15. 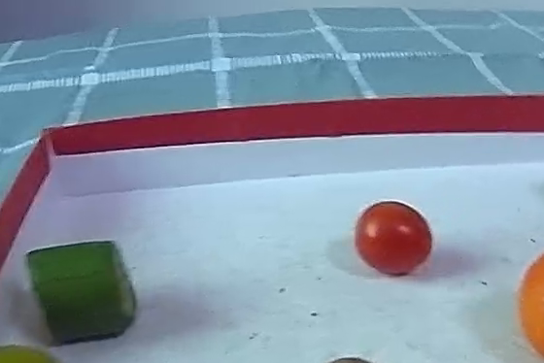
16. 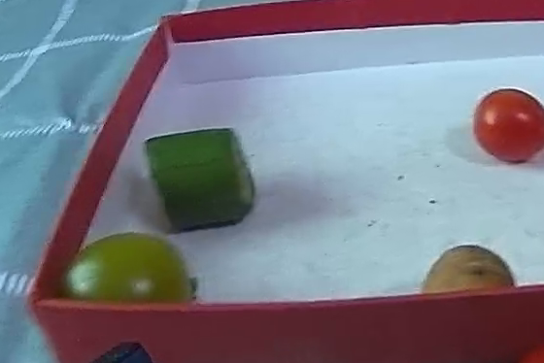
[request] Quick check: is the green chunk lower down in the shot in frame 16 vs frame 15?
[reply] no
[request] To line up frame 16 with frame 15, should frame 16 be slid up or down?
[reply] down
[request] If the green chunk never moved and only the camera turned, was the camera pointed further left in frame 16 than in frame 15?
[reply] yes
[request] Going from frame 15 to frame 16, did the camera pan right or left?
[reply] left
